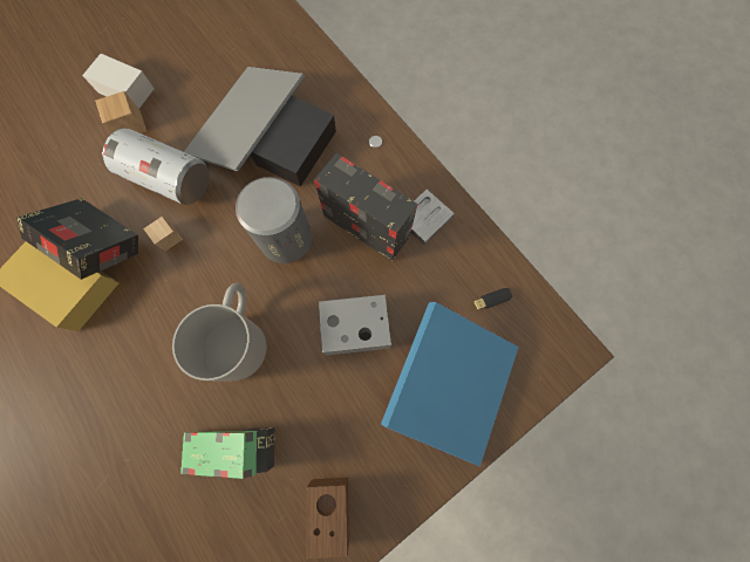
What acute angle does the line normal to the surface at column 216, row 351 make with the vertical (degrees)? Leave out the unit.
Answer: 0
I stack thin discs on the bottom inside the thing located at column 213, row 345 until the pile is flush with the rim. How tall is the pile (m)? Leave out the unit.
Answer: 0.08
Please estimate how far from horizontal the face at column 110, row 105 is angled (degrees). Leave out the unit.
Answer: 0
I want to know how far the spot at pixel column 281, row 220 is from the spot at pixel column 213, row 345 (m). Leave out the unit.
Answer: 0.19
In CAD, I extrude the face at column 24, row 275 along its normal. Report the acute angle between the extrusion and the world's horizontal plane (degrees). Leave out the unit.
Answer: 90
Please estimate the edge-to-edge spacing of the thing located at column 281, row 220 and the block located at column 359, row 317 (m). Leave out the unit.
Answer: 0.08
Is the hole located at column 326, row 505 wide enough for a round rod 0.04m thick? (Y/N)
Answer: N
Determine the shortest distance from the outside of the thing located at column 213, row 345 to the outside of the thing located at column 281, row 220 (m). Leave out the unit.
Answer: 0.05
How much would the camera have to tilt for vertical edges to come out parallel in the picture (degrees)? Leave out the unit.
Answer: 74
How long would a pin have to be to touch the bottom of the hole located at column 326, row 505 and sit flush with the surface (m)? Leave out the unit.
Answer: 0.01
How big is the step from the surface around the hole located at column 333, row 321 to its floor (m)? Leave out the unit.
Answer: 0.01
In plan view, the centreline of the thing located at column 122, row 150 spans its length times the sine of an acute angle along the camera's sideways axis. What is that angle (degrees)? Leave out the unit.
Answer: 67
